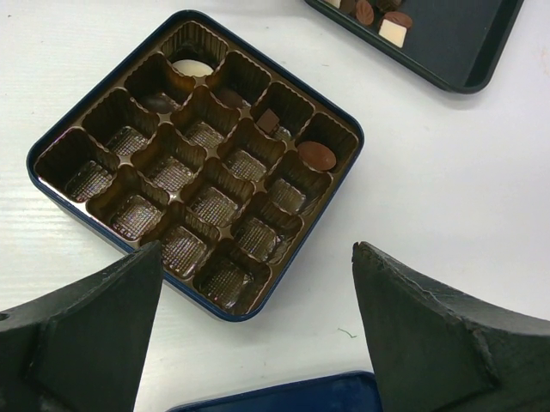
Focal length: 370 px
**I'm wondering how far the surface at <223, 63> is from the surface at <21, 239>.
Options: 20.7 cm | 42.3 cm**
20.7 cm

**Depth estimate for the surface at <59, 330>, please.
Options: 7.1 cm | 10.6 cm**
7.1 cm

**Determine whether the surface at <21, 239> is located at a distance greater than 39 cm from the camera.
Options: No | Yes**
No

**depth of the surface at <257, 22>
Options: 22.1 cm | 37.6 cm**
37.6 cm

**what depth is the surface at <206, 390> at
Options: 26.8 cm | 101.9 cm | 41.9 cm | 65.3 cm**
26.8 cm

